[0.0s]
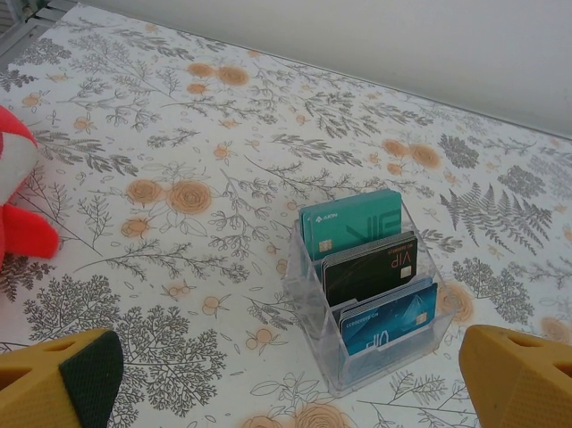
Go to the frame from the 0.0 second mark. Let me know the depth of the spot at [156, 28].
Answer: 18.7in
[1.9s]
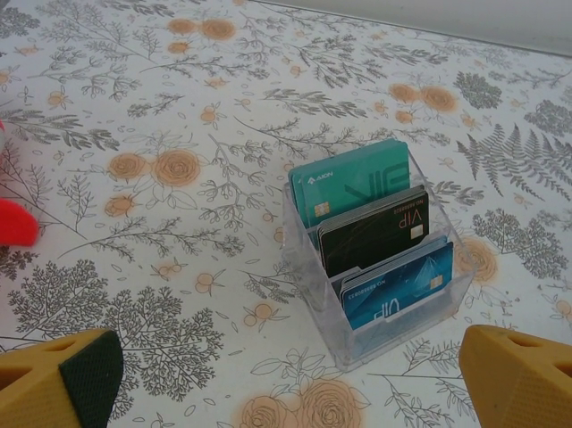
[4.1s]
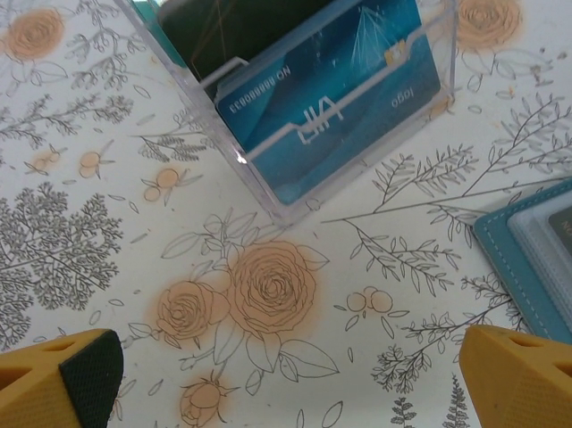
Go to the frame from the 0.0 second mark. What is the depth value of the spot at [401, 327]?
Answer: 10.4in
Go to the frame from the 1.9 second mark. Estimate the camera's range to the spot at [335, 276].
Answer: 8.4in
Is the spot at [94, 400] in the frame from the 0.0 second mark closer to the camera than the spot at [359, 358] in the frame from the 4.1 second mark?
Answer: yes
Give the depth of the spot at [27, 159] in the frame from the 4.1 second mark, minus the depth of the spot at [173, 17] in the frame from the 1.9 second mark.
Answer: -8.2in
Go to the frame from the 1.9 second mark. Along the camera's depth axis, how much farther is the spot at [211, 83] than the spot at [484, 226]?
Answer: 1.9in
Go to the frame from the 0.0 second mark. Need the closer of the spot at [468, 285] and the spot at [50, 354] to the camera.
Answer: the spot at [50, 354]
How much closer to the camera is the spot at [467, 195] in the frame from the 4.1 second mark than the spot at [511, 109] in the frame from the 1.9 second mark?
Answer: 9.5in
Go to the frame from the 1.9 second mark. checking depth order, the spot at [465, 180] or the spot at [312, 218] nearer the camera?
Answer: the spot at [312, 218]
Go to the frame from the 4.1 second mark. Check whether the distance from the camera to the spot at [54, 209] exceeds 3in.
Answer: yes
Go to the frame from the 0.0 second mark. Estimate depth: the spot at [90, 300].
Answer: 10.1in
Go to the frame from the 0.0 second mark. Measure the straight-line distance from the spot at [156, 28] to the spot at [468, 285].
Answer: 19.5in
